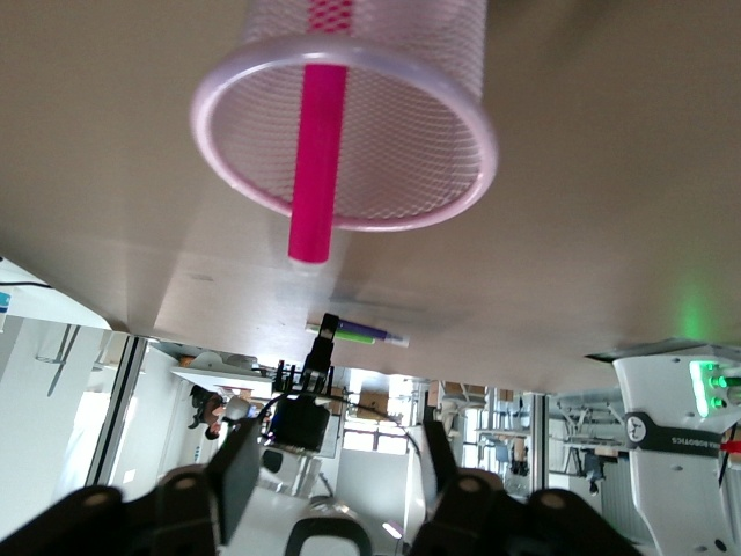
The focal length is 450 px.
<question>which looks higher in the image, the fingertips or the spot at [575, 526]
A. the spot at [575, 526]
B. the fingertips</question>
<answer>B.</answer>
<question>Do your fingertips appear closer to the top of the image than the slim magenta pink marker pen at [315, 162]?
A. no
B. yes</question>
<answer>A.</answer>
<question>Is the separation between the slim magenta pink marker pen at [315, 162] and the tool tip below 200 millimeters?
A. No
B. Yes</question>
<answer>B.</answer>
